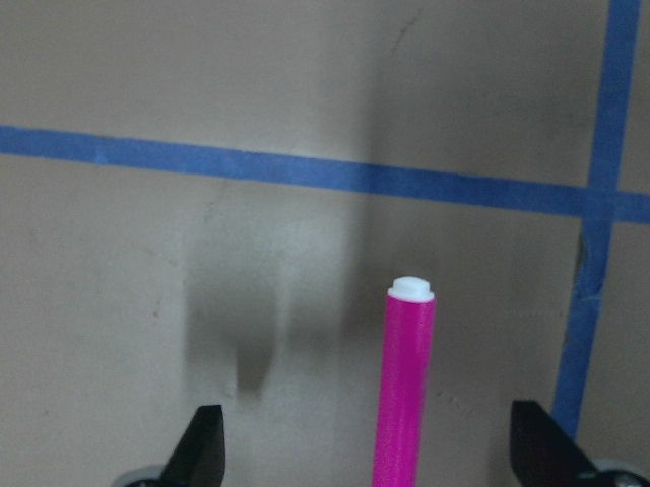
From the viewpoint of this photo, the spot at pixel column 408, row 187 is 0.156 meters away.
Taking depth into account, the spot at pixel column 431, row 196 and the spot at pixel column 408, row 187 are 0.008 meters apart.
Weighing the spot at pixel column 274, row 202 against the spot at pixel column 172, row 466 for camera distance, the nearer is the spot at pixel column 172, row 466.
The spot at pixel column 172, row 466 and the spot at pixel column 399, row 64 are 0.132 meters apart.
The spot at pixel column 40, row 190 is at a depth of 0.160 meters.
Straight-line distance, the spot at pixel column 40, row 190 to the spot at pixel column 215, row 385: 0.091 meters.
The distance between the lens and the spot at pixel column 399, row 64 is 0.151 meters.
